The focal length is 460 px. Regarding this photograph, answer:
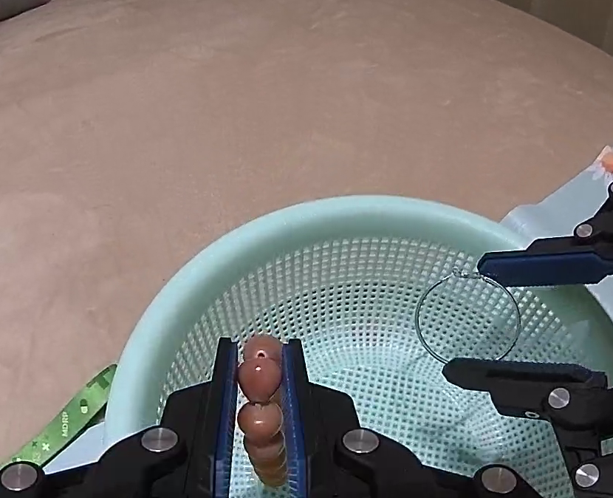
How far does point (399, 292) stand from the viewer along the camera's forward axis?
9.42 inches

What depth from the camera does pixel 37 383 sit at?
21.8 centimetres

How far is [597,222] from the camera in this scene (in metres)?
0.153

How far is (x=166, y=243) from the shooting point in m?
0.294

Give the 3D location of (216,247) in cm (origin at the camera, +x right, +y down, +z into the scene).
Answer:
(-3.8, 0.0, 18.9)

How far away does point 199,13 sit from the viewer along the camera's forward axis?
2.058ft

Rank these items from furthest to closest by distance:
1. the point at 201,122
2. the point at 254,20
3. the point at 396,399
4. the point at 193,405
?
the point at 254,20 → the point at 201,122 → the point at 396,399 → the point at 193,405

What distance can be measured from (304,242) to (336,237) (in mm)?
16

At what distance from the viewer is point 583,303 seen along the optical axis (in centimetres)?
18.0

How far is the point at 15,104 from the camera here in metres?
0.451

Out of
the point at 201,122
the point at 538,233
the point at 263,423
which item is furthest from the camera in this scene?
the point at 201,122

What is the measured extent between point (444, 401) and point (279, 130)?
26.4 centimetres

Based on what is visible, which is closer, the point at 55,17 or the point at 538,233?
the point at 538,233

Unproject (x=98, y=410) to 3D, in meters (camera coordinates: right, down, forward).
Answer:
(-0.103, 0.082, 0.202)

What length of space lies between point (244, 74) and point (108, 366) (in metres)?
0.356

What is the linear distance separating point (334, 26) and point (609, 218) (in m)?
0.510

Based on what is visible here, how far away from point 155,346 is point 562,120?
45.0 cm

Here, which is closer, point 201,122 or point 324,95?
point 201,122

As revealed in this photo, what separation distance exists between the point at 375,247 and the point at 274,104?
9.84 inches

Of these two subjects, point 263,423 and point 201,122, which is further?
point 201,122

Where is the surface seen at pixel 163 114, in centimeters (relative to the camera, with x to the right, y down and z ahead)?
(-13.6, -13.1, 41.1)

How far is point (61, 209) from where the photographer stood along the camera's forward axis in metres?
0.317

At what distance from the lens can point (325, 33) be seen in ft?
1.791
